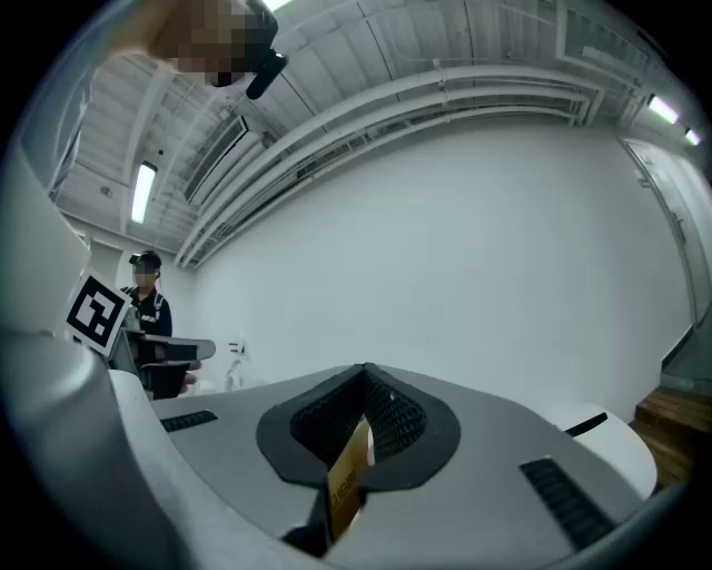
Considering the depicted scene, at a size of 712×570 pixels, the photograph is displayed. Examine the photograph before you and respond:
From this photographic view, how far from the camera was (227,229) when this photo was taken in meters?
1.886

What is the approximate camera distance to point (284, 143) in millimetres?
1012

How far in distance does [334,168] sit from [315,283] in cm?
115.0

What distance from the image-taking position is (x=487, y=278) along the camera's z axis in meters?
0.743

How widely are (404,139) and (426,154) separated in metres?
0.313

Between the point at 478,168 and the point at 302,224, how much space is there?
4.774 feet

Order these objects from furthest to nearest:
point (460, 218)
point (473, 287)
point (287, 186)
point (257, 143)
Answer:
point (287, 186) > point (257, 143) > point (460, 218) > point (473, 287)

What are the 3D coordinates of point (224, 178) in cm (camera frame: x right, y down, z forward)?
(-136.6, -104.4, 122.5)

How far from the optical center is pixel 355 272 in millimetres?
1070

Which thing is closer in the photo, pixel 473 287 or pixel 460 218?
pixel 473 287

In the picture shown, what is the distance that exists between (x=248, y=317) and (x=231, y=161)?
150.9cm

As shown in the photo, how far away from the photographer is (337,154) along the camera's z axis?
131.3 cm

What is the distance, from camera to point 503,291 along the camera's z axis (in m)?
0.697

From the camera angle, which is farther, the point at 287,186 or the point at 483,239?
the point at 287,186

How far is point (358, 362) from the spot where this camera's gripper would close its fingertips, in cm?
91.2

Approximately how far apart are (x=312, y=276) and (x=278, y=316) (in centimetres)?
44.7

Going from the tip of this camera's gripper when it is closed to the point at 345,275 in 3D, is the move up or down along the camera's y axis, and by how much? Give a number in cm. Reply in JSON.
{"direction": "up", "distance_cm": 10.9}

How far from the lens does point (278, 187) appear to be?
1.492 meters

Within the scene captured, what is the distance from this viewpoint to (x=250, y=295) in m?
1.496

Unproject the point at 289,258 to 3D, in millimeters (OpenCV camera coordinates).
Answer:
(-619, -216, 1366)

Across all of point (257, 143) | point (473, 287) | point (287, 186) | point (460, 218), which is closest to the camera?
point (473, 287)

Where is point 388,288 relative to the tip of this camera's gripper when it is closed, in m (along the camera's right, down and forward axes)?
(0.160, -0.026, 0.849)

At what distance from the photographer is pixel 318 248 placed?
125.1 centimetres

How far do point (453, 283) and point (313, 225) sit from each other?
1.143 metres

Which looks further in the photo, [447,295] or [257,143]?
[257,143]

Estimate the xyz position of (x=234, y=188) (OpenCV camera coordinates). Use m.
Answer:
(-1.246, -0.930, 1.277)

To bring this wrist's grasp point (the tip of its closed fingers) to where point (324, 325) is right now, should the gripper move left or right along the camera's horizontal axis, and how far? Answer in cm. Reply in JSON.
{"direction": "left", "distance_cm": 24.2}
